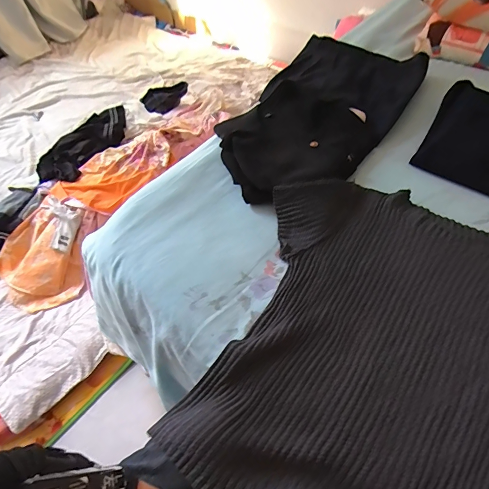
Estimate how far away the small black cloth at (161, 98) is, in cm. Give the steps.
Edges: (140, 100), (187, 90)
Real span ≈ 20.8 cm
Span in pixels = √((187 - 140)² + (100 - 90)²) = 48 px
Focal length ≈ 350 px
Depth = focal length × real span / span in pixels = 350 × 20.8 / 48 = 151.7 cm
